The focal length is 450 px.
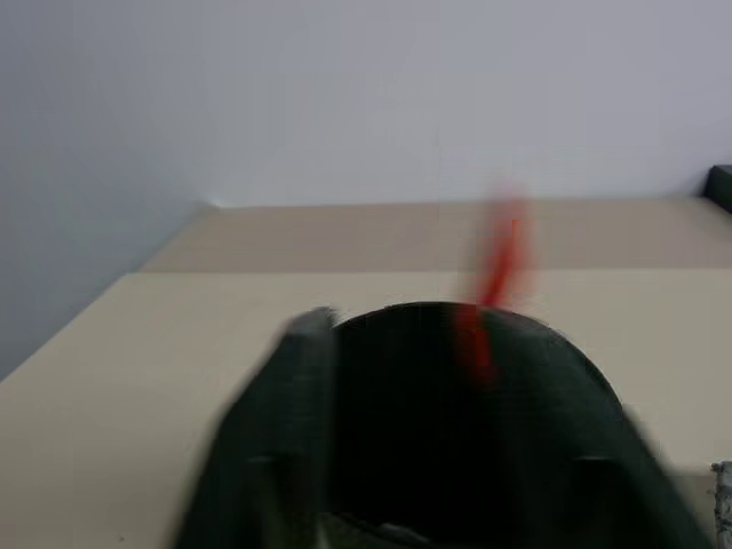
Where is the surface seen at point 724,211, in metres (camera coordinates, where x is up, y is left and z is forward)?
(0.075, -0.401, 0.498)

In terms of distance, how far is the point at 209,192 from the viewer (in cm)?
58.3

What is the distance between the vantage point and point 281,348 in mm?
76

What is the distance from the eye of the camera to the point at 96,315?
15.15 inches

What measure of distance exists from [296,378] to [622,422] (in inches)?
1.86

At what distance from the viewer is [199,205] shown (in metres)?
0.59

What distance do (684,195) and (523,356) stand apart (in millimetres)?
613

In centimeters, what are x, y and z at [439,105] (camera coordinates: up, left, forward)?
(20.2, -8.5, 52.5)

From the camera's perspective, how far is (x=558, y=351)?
7.2 centimetres

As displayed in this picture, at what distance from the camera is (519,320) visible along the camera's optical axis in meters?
0.08

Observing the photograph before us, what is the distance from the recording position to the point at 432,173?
56.4 cm

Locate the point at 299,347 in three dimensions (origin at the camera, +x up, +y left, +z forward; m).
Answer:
(-0.012, 0.011, 0.075)

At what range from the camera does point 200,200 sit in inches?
23.16

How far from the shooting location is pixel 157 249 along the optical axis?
61.9 cm
